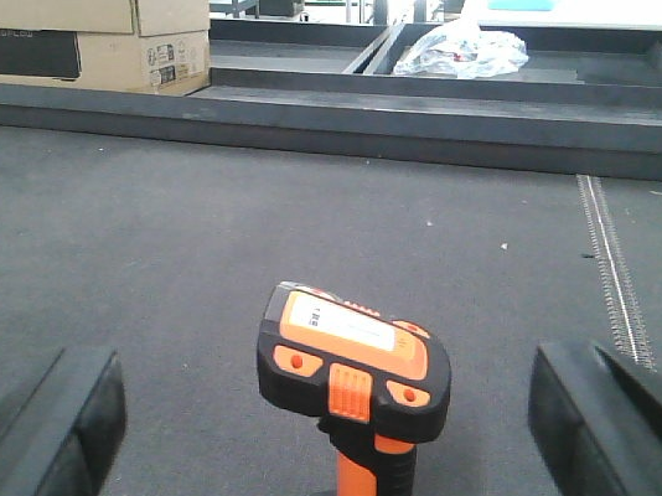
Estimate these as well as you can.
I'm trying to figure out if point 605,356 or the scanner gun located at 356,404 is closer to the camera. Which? point 605,356
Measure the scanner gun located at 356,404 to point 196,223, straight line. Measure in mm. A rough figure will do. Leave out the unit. 518
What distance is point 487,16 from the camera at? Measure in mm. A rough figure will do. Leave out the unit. 1979
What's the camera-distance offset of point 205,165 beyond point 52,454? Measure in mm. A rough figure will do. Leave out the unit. 851
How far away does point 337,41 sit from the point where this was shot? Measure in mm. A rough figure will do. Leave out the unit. 1913
